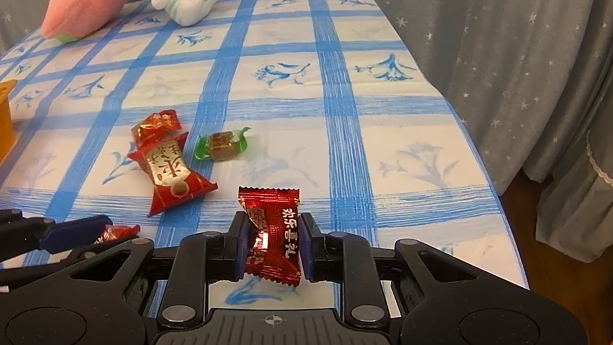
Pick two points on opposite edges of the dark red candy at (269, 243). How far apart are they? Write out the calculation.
True span ~ 4.2 cm
Edges: (268, 188), (270, 280)
Span in the image = sqrt((270 - 268)**2 + (280 - 188)**2) = 92 px
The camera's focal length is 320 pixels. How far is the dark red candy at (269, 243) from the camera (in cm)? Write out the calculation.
Depth = focal length * true span / span in the image = 320 * 4.2 / 92 = 14.6 cm
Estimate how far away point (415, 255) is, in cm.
7.8
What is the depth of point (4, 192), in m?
0.24
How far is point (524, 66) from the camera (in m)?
0.71
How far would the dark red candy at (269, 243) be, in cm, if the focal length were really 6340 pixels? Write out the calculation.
Depth = focal length * true span / span in the image = 6340 * 4.2 / 92 = 289.4 cm
